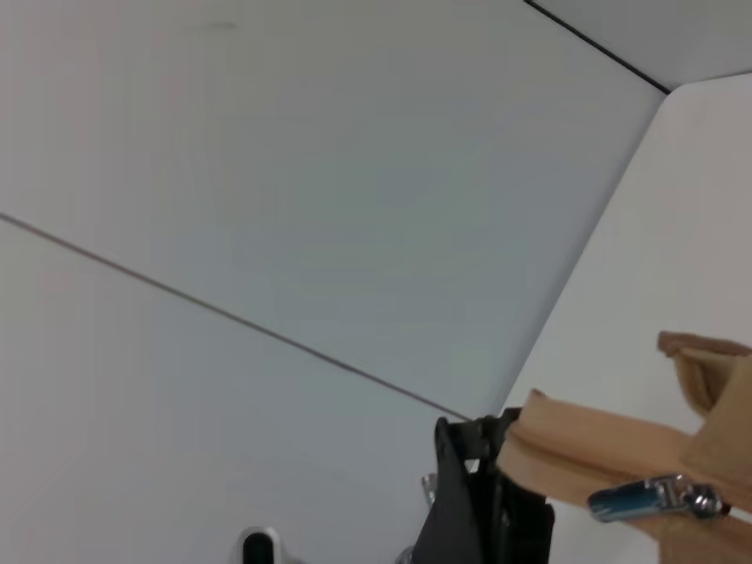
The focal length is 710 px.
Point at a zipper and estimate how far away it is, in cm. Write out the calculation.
Pixel: (658, 499)
Edges: (658, 478), (660, 514)
Span in pixels = sqrt((660 - 658)**2 + (514 - 478)**2) = 36 px
Physical span ~ 1.2 cm
Distance = focal length * physical span / span in pixels = 710 * 1.2 / 36 = 23.7 cm
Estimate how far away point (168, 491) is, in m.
0.712
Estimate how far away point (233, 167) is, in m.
0.667
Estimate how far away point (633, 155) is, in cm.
75.2
